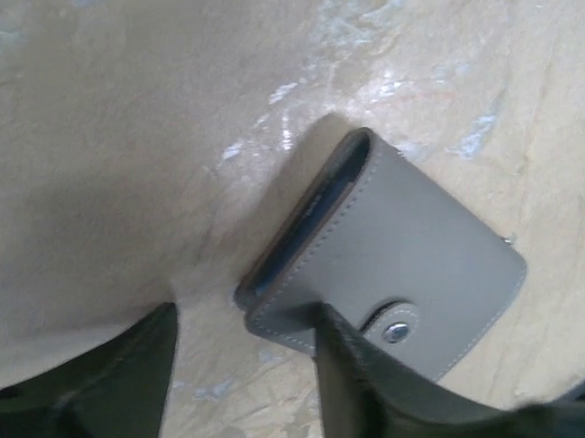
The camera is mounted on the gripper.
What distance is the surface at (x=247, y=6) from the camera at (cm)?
11.7 centimetres or so.
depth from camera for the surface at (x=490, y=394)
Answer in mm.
That's 277 millimetres.
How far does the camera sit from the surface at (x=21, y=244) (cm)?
The surface at (x=21, y=244) sits about 11.8 centimetres away.
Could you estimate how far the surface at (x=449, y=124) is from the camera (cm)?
It's about 16.4 centimetres away.
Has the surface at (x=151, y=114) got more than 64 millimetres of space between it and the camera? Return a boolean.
True
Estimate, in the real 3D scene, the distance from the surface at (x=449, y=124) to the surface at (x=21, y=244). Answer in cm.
Roughly 14.6 centimetres in a straight line.
